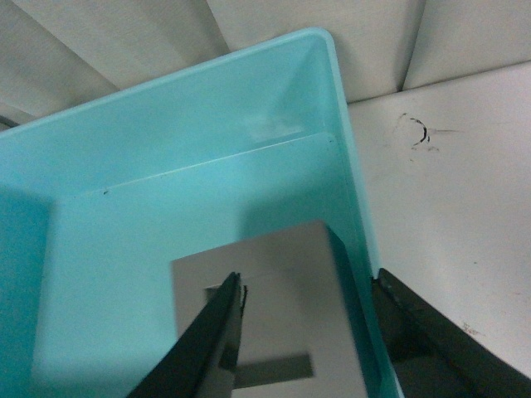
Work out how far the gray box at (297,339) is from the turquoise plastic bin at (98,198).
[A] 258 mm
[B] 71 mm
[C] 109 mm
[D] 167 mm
[A] 258 mm

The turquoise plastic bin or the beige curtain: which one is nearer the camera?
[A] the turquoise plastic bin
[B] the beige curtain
[B] the beige curtain

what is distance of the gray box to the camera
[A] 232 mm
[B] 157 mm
[B] 157 mm

